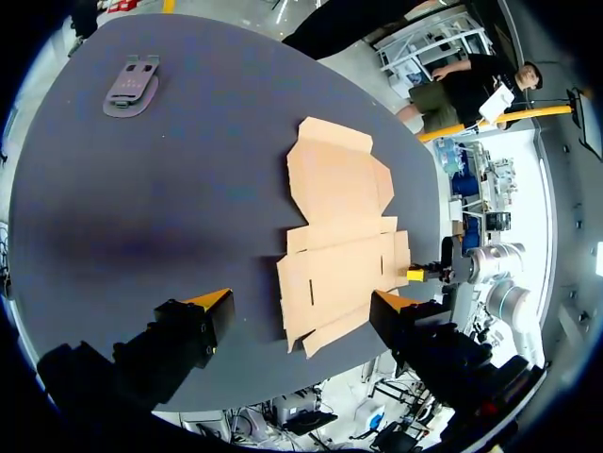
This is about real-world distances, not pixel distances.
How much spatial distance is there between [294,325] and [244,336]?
80 mm

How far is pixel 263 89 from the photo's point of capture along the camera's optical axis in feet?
0.880

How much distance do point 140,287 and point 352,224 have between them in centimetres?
34.5

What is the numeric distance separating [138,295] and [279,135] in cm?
29.4

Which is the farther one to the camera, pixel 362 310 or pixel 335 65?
pixel 335 65

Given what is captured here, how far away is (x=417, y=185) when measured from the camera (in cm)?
54.6

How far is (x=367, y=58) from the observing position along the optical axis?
1939mm

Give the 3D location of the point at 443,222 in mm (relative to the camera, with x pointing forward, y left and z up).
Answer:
(2783, -2385, -14)

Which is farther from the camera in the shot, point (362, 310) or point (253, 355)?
point (362, 310)

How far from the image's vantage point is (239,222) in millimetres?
244

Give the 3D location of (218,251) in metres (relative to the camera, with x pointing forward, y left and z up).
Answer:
(0.226, 0.104, -0.037)

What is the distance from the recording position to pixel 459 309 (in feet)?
3.395

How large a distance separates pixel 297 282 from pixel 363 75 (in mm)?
2447

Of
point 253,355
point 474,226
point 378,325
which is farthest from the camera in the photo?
point 474,226

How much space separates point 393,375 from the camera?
1.318 metres

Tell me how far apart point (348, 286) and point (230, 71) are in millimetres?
424

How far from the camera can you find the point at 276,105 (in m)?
0.281

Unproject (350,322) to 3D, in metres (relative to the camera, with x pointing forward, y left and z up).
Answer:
(0.346, -0.094, -0.197)

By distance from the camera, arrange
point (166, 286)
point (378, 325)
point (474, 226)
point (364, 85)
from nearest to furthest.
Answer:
point (378, 325) < point (166, 286) < point (364, 85) < point (474, 226)

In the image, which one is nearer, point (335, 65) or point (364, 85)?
point (335, 65)

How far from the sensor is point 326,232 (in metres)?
0.318

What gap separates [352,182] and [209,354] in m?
0.348

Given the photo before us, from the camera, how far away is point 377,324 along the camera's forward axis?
102mm
